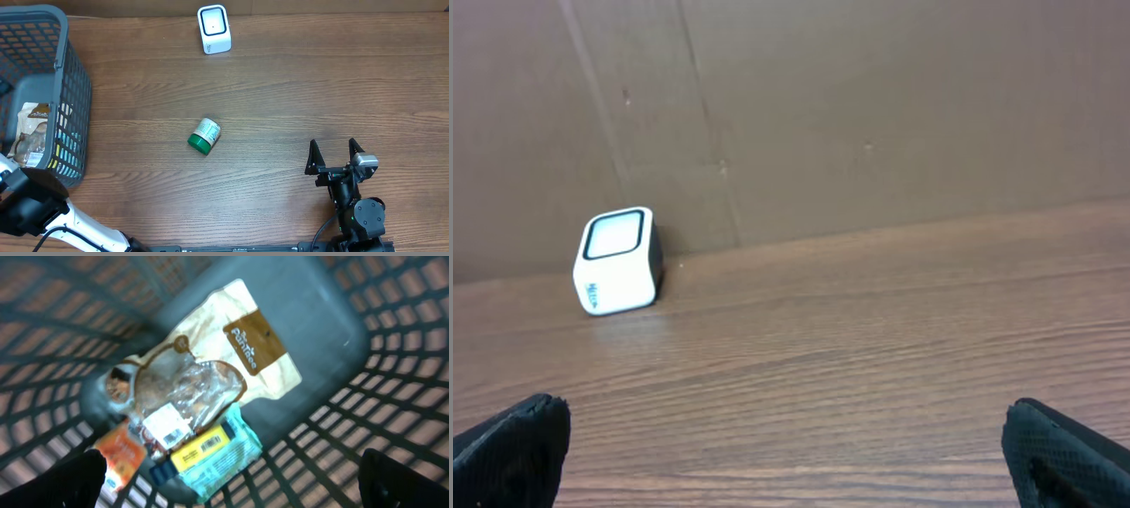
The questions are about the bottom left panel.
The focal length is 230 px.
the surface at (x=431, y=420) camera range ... 19.4 centimetres.
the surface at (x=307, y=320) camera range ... 30.7 centimetres.
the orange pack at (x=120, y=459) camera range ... 8.7 centimetres.
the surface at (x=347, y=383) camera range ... 30.8 centimetres.
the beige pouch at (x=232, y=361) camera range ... 28.5 centimetres.
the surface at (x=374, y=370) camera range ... 28.6 centimetres.
